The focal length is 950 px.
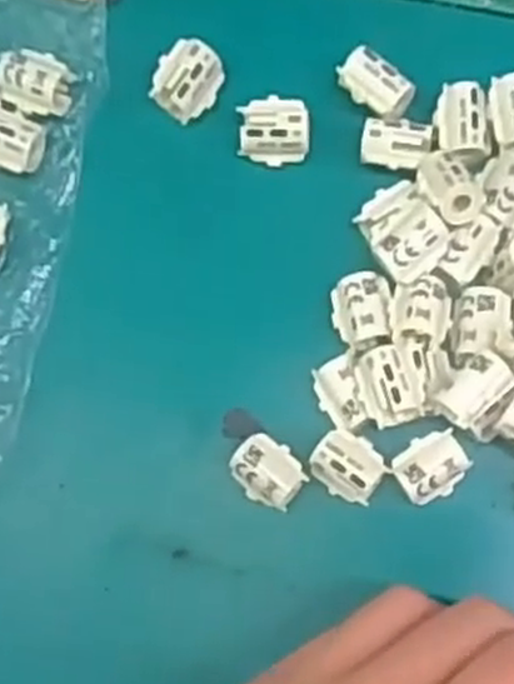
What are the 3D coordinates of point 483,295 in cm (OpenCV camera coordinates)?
(7.0, -1.4, 29.9)

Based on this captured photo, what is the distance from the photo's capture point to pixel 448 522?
0.29 meters

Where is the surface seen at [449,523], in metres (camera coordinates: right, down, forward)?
(0.061, 0.057, 0.294)

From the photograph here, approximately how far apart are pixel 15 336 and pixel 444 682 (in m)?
0.18

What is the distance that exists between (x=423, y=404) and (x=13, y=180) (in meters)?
0.16

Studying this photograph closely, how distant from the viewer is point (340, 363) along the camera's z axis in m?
0.30

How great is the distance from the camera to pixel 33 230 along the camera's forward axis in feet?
1.09

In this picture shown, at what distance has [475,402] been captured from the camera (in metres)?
0.28

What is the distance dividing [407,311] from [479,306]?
0.075 feet

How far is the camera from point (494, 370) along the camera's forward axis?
0.28 metres

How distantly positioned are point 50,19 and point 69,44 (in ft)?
0.04

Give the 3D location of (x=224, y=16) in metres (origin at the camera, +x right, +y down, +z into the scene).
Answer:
(-0.010, -0.106, 0.343)

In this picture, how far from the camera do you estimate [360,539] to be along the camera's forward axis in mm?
296

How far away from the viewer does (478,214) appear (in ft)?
0.99

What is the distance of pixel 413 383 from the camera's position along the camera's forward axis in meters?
0.29

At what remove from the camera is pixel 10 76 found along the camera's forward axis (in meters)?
0.33

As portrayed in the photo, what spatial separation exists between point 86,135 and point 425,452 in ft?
0.51
